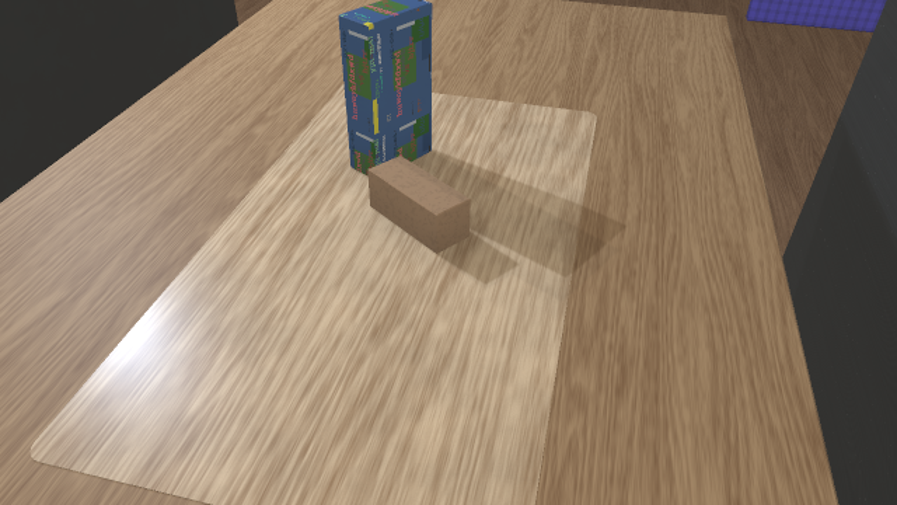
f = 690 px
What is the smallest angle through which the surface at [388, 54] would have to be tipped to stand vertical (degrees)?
0 deg

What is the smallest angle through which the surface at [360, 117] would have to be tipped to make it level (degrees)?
90 deg

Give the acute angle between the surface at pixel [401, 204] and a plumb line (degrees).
0 deg

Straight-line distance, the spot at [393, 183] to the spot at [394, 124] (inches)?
3in

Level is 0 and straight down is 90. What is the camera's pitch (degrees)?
38 deg

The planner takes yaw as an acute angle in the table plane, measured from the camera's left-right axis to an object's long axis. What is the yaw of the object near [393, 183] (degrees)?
48 deg

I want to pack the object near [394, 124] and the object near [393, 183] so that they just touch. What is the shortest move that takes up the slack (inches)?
1in

